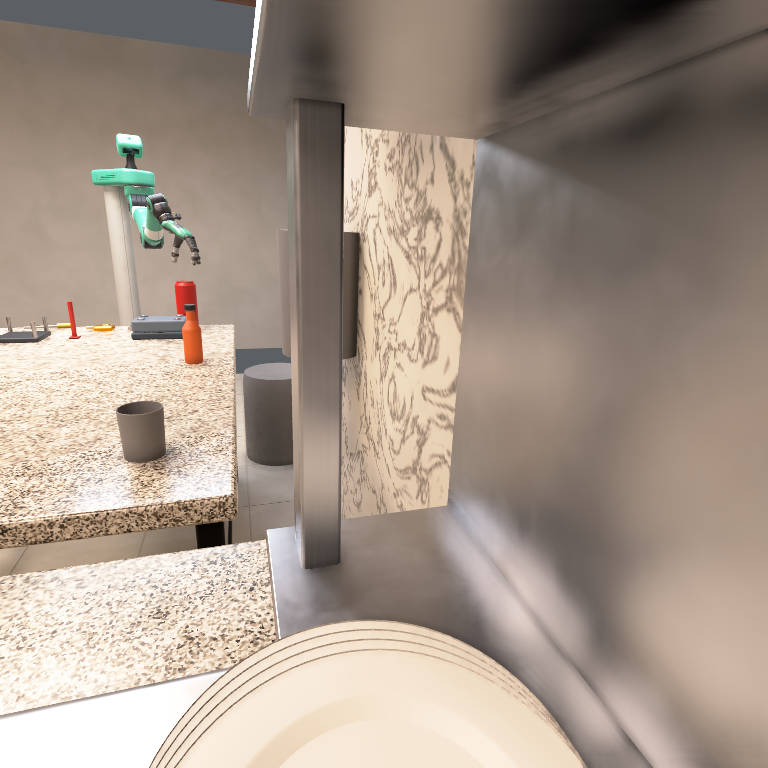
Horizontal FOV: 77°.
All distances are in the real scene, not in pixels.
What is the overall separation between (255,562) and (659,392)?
53.2cm

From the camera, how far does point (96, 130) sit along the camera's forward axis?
4618 millimetres

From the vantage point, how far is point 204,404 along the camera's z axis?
1262 millimetres

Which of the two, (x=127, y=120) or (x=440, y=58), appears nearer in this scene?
(x=440, y=58)

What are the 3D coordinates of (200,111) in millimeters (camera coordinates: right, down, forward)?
(-1840, -2733, 4816)

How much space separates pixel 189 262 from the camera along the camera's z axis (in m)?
5.18

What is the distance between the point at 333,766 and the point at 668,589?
0.749 feet

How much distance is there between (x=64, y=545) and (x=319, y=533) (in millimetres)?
2089

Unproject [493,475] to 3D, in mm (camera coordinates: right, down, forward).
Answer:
(110, 92, 481)

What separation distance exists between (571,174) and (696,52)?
106 mm

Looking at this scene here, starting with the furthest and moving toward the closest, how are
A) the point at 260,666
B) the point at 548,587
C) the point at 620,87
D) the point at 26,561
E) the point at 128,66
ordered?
the point at 128,66 > the point at 26,561 > the point at 548,587 > the point at 260,666 > the point at 620,87

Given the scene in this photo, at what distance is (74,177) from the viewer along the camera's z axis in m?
4.67

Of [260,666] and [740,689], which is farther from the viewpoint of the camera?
[260,666]

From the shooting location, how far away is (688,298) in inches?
10.37

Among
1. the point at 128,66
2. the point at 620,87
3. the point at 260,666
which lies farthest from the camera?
the point at 128,66

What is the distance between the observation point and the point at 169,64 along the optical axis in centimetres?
463.4

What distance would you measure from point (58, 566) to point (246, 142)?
176.99 inches

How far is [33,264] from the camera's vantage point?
4782 mm

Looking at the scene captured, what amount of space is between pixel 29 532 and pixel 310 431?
1.986 feet

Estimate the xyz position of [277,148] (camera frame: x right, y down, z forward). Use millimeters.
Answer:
(-1133, -2506, 5109)

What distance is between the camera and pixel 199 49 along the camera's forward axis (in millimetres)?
4668

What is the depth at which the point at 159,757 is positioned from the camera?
11.27 inches

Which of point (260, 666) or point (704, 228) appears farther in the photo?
point (260, 666)
